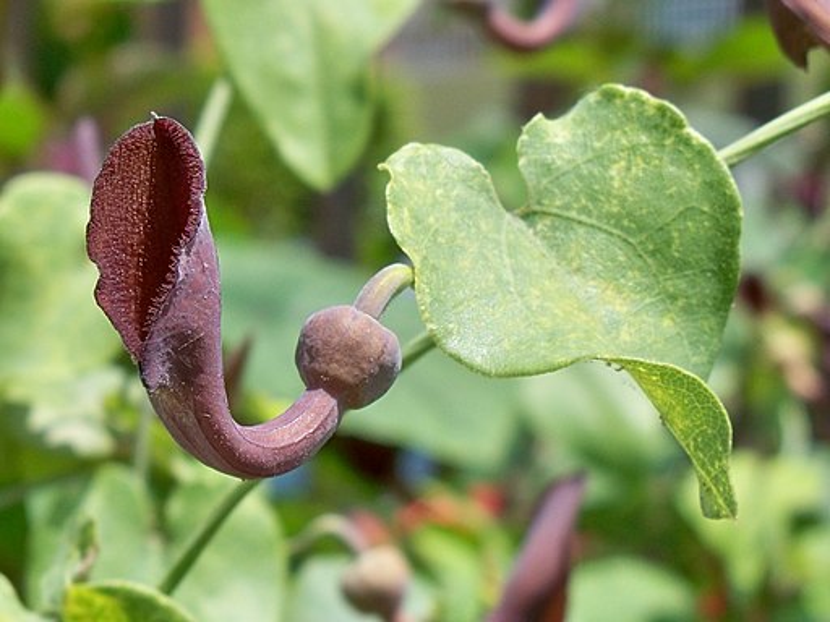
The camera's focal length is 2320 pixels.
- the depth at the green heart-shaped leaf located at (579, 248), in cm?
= 20.0
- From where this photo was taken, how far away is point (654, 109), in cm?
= 20.1
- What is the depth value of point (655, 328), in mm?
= 197
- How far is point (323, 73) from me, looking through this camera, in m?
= 0.282
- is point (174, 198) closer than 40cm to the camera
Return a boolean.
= true
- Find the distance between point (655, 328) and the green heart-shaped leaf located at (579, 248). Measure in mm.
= 10
